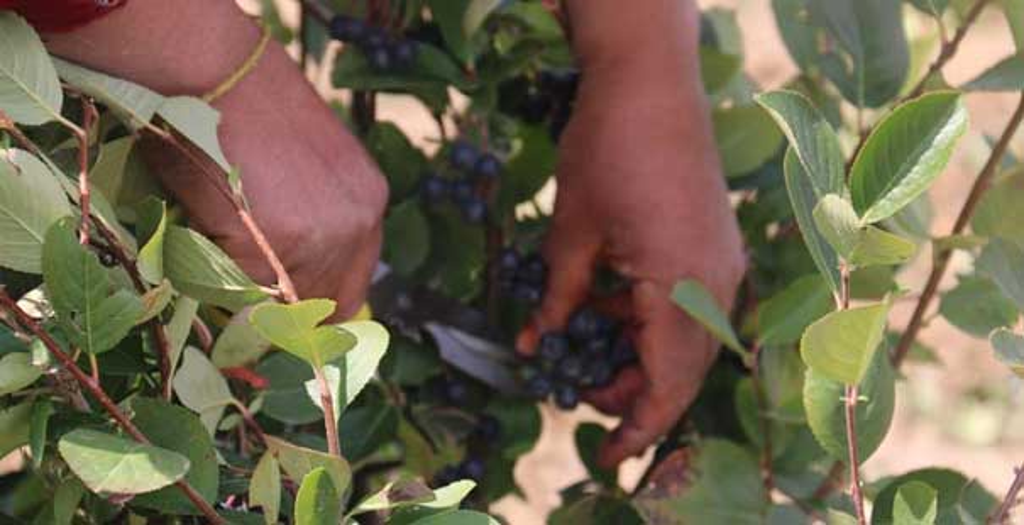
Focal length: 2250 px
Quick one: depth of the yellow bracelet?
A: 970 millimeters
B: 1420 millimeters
A
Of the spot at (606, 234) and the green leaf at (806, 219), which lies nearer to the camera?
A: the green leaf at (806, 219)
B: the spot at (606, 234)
A
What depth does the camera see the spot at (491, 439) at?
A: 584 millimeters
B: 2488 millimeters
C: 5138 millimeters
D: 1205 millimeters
D
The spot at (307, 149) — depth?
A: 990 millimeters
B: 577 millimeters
A
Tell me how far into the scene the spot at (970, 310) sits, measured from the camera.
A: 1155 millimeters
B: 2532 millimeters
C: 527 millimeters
A
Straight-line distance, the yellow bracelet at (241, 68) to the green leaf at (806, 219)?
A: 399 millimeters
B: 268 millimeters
B
